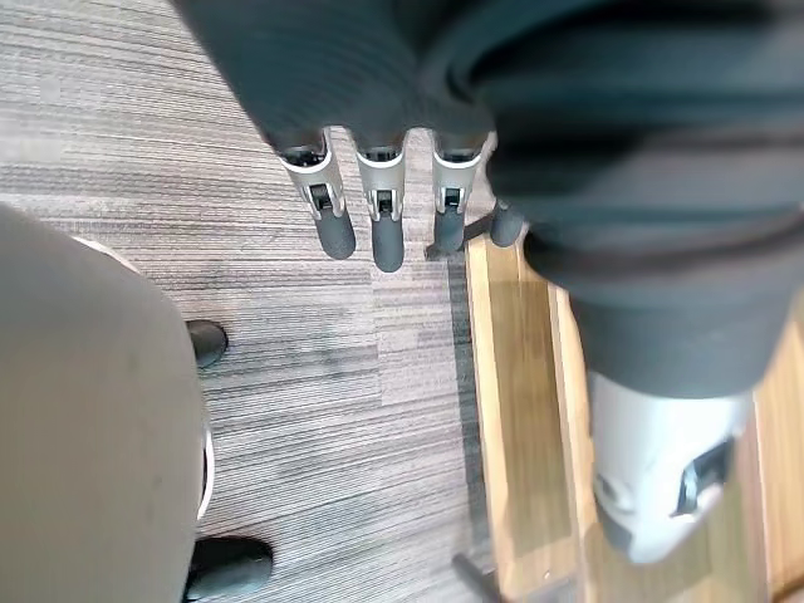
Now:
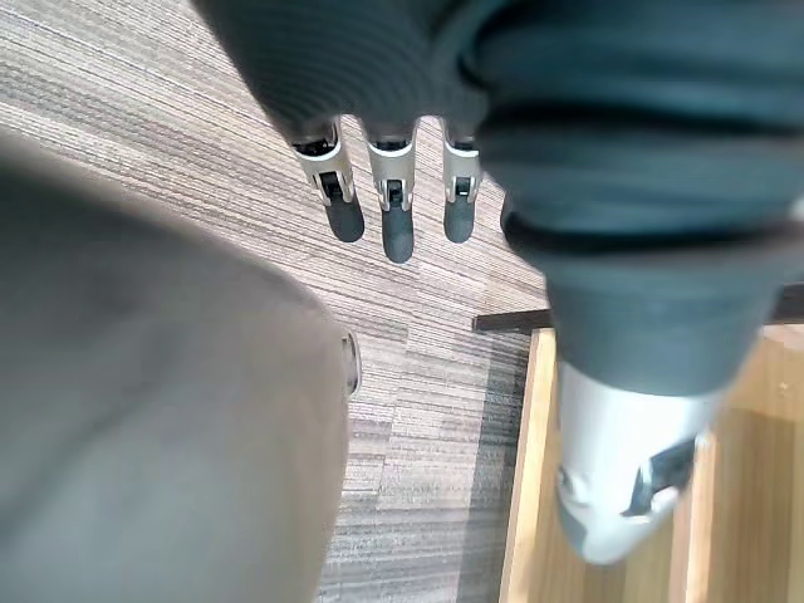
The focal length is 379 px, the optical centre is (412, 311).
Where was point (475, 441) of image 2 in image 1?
[450, 344]
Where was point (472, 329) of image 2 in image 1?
[426, 258]
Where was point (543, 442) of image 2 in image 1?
[490, 330]
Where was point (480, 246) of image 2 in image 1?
[415, 188]
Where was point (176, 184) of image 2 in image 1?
[164, 217]
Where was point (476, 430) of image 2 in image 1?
[449, 335]
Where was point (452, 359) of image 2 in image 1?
[415, 287]
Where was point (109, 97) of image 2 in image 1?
[99, 171]
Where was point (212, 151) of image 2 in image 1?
[180, 184]
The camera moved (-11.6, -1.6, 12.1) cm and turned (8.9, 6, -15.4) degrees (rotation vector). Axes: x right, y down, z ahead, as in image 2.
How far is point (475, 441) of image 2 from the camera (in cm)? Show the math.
In image 1: (450, 344)
Lens distortion: small
Corrected for the turn = (450, 344) rotated by (-8.9, -6, 15.4) degrees = (393, 408)
Parallax in x = 393 − 475 = -82 px
Pixels from centre = 393 − 412 = -19 px
Depth = (focal length × move right − pixels from centre × move ahead) ÷ parallax = (379 × (-11.6) − (-19) × 12.1) ÷ (-82) = (-4396.4 − (-229.9)) ÷ (-82) = -4166.5 ÷ (-82) = 50.8 cm
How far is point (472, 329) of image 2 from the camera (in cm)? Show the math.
In image 1: (426, 258)
Lens distortion: small
Corrected for the turn = (426, 258) rotated by (-8.9, -6, 15.4) degrees = (392, 317)
Parallax in x = 392 − 472 = -80 px
Pixels from centre = 392 − 412 = -20 px
Depth = (focal length × move right − pixels from centre × move ahead) ÷ parallax = (379 × (-11.6) − (-20) × 12.1) ÷ (-80) = (-4396.4 − (-242)) ÷ (-80) = -4154.4 ÷ (-80) = 51.9 cm
